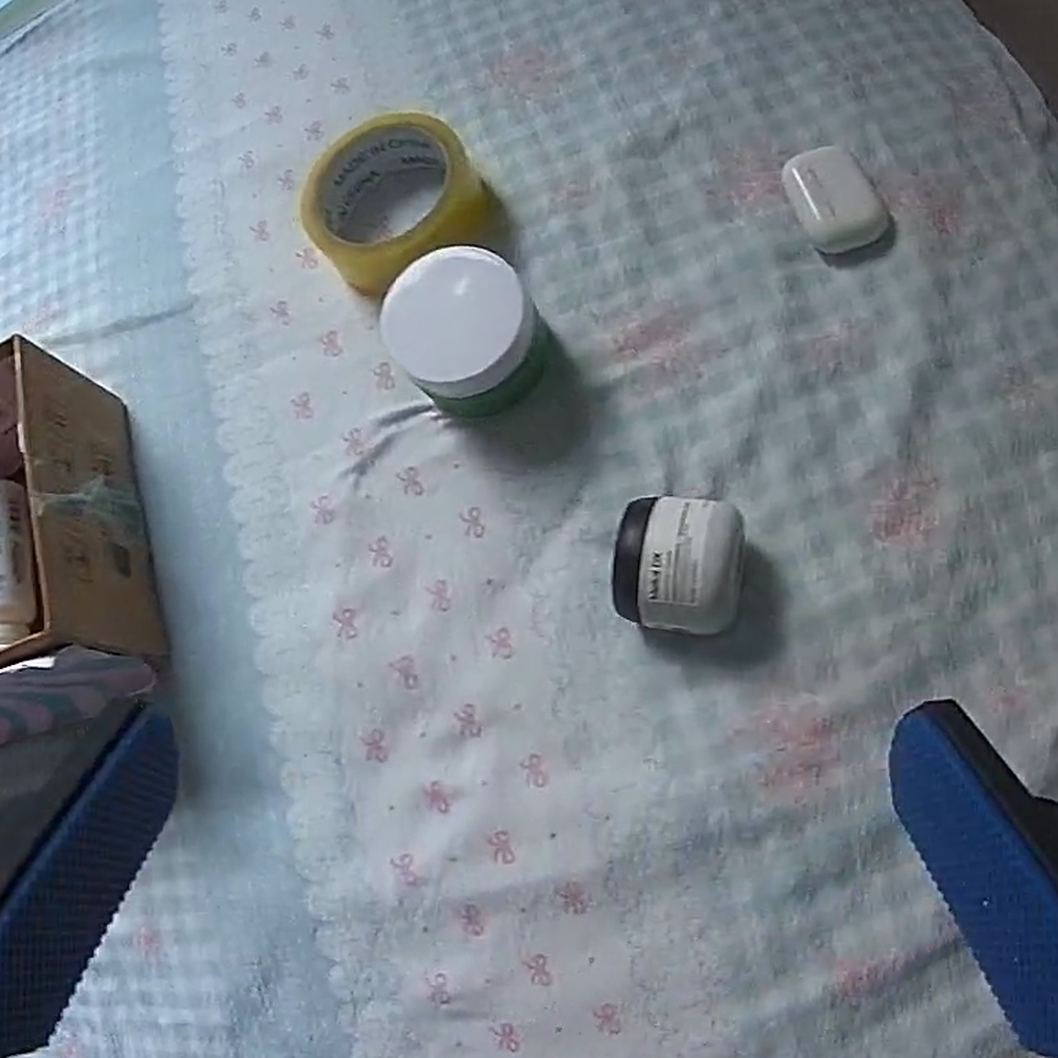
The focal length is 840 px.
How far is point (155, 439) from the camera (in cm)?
45.7
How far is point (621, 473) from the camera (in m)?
0.389
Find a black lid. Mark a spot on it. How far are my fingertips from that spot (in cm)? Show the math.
Where the fingertips would meet: pixel (536, 700), depth ~ 12.9 cm
Black lid: pixel (638, 511), depth ~ 33.8 cm
Ahead = object depth - fingertip depth = 33.8 - 12.9 = 20.9 cm
Right of the fingertips ~ 4.3 cm
Down from the fingertips ~ -1.9 cm
Distance = sqrt(ahead**2 + right**2 + down**2) = sqrt(20.9**2 + 4.3**2 + (-1.9)**2) = 21.4 cm
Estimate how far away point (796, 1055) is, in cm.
28.4
